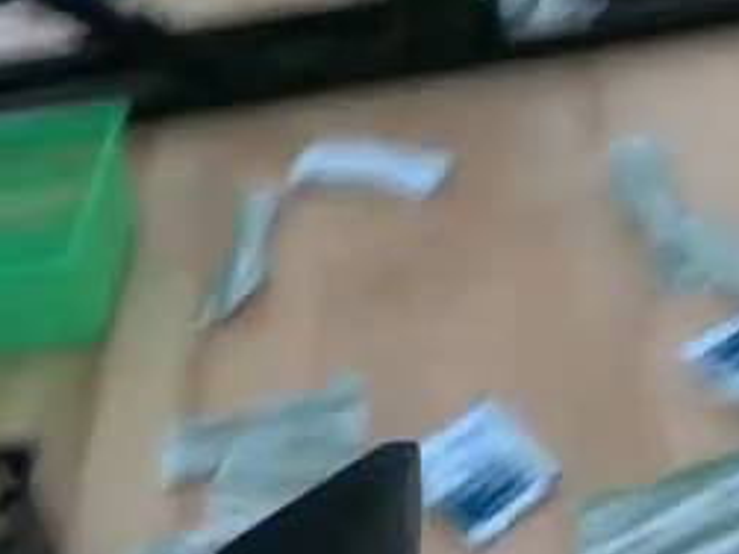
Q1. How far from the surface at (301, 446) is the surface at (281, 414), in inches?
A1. 0.8 in

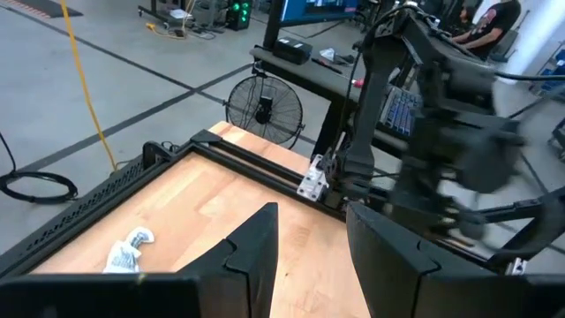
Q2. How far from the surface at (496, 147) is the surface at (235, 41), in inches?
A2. 180.1 in

